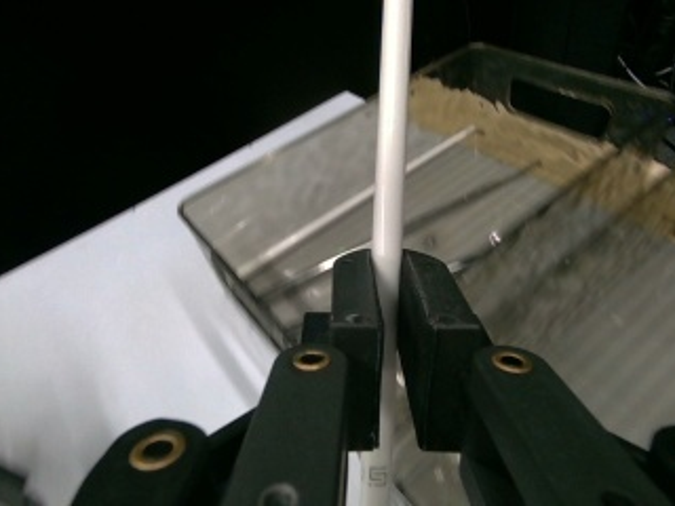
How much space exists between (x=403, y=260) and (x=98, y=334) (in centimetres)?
29.4

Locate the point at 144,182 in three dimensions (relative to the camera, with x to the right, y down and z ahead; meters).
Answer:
(-0.255, -0.093, 0.606)

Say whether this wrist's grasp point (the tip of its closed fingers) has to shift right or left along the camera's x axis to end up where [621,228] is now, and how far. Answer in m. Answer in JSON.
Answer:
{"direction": "right", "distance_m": 0.127}

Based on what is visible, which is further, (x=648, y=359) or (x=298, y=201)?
(x=298, y=201)

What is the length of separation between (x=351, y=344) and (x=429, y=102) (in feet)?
1.069

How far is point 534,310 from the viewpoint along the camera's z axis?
0.233m

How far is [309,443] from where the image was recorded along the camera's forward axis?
52 millimetres

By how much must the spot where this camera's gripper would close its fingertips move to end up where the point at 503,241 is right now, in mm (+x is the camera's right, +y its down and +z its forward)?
(66, -12, 95)

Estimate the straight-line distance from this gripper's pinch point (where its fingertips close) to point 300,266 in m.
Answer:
0.213

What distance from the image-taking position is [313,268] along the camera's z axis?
0.320 m

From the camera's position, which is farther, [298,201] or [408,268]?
[298,201]

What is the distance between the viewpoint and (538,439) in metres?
0.052

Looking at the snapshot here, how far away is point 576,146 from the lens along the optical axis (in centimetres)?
32.7

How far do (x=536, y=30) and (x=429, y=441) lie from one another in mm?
1335

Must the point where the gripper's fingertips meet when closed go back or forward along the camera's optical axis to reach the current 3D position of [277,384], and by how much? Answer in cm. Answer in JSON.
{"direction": "back", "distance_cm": 5.0}

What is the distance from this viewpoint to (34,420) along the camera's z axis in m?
0.279

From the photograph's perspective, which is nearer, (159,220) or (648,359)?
(648,359)

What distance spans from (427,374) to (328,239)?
267 mm

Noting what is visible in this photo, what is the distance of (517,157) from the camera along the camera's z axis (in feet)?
1.189

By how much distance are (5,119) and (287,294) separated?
401 mm

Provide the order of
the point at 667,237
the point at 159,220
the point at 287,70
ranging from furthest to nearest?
the point at 287,70
the point at 159,220
the point at 667,237

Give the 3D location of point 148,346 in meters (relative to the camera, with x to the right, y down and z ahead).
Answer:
(-0.125, 0.062, 0.303)

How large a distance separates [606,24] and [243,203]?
3.673 ft

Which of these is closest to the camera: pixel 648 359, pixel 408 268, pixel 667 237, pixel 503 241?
pixel 408 268

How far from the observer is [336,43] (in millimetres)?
702

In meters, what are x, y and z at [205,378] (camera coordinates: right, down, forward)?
(-0.080, 0.076, 0.277)

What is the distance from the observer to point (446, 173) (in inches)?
14.41
